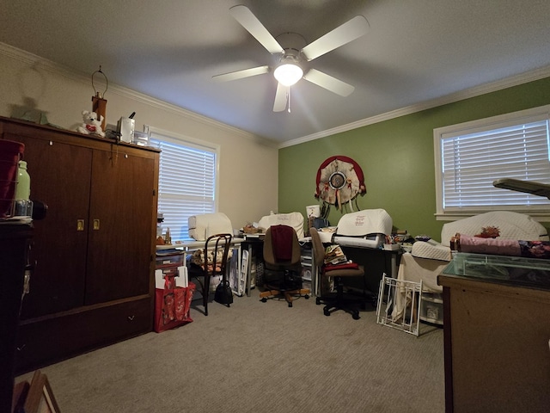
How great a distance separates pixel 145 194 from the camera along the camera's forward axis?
2383mm

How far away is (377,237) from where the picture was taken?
9.66 ft

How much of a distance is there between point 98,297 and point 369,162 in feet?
12.1

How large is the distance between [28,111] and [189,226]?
6.47ft

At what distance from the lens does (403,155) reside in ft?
11.1

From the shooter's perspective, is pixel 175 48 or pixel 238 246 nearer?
pixel 175 48

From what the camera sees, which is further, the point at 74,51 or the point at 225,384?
the point at 74,51

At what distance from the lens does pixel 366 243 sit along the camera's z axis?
2984 mm

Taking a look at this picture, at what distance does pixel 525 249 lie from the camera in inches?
56.2

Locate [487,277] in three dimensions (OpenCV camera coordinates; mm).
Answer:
(692, 231, 786)

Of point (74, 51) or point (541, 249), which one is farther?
point (74, 51)

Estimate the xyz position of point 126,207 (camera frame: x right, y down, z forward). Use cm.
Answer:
(-138, 1, 225)

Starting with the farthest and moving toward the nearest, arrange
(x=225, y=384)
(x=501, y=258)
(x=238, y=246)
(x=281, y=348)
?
(x=238, y=246)
(x=281, y=348)
(x=225, y=384)
(x=501, y=258)

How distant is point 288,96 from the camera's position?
249 cm

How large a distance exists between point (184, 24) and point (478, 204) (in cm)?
353

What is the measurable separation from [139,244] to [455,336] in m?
2.43

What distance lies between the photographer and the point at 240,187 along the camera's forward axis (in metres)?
4.29

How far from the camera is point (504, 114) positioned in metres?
2.67

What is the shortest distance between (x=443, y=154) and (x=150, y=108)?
12.6ft

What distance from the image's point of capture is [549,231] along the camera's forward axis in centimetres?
243

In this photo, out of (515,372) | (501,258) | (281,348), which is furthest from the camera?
(281,348)

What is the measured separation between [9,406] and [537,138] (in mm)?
4105

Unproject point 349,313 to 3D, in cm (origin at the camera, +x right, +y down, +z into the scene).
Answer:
(86, 124, 280)
